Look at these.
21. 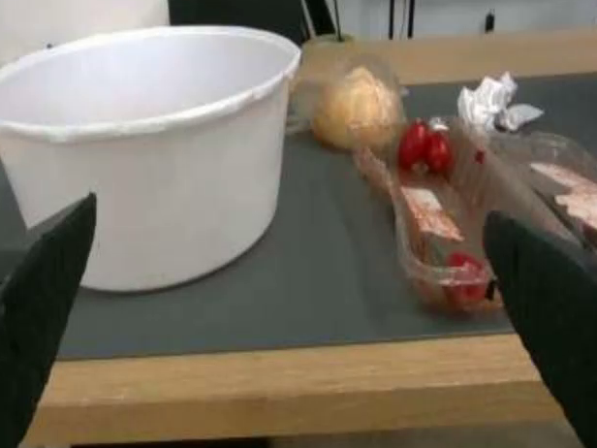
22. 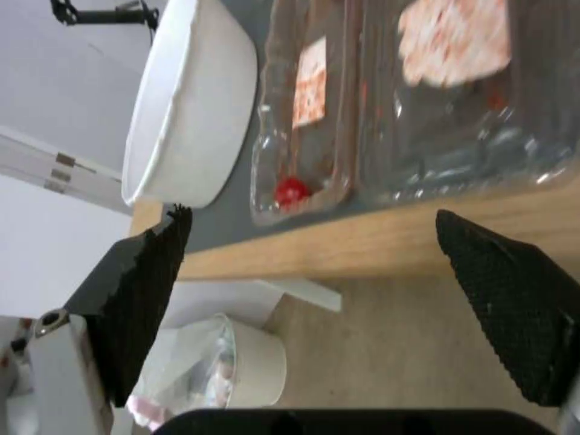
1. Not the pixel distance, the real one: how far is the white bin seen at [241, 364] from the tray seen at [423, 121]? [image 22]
~1084 millimeters
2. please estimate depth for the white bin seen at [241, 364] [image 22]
~1120 millimeters
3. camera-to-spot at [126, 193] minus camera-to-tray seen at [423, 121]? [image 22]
~207 millimeters
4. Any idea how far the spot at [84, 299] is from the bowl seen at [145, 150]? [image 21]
~95 millimeters
